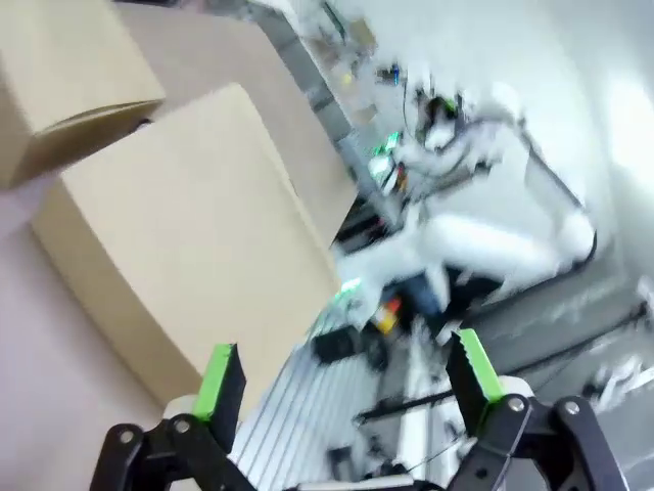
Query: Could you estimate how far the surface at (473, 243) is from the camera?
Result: 0.837 m
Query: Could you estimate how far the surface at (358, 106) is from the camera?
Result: 2.107 m
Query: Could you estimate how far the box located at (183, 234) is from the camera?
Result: 0.299 m
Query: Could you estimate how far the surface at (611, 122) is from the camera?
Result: 2.498 m
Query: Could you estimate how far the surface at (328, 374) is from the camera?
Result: 0.862 m
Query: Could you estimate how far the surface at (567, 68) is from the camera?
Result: 2.541 m
